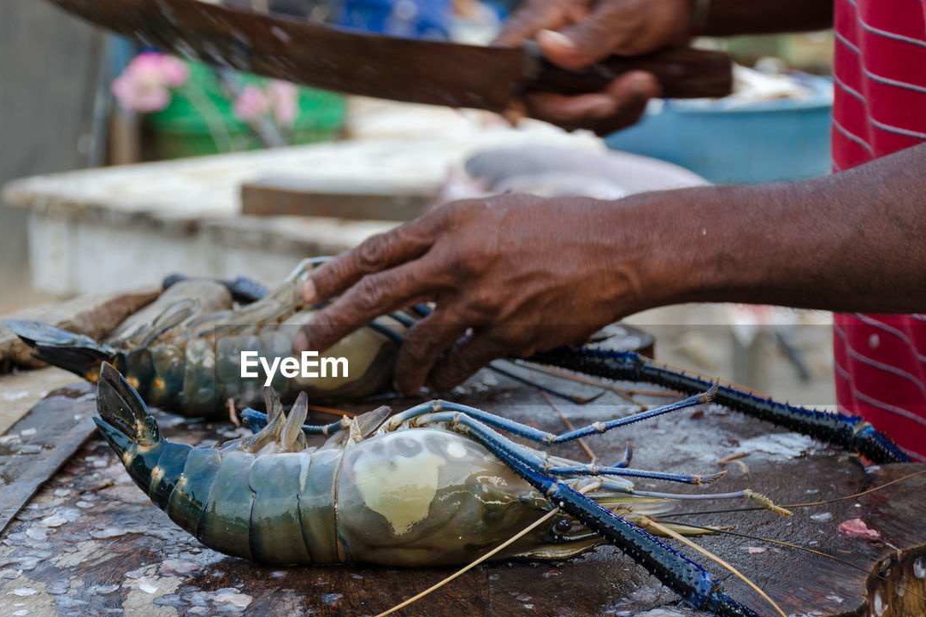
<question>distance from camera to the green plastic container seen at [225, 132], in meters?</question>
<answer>About 2.727 meters from the camera.</answer>
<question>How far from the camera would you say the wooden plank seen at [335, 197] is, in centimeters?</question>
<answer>The camera is 172.7 centimeters from the wooden plank seen at [335, 197].</answer>
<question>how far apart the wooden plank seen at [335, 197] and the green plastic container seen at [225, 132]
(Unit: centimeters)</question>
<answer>Close to 105.0 centimeters.</answer>
